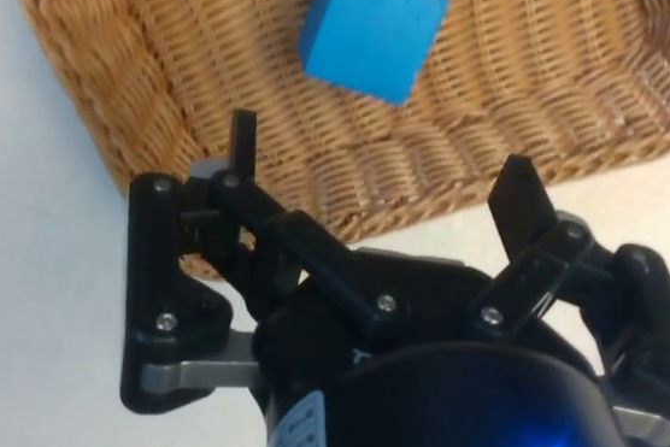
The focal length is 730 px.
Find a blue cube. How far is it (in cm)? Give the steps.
Location: (376, 13)
Endpoints: (311, 5), (429, 47)
Apparent span = √((429 - 311)² + (47 - 5)²) = 125 px
Physical span ≈ 5.7 cm
Depth = focal length · physical span / apparent span = 730 · 5.7 / 125 = 33.3 cm
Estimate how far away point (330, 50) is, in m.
0.318
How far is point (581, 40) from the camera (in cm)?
37.4
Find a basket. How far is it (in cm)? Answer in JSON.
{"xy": [547, 68], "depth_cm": 38.1}
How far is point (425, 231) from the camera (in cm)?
44.5
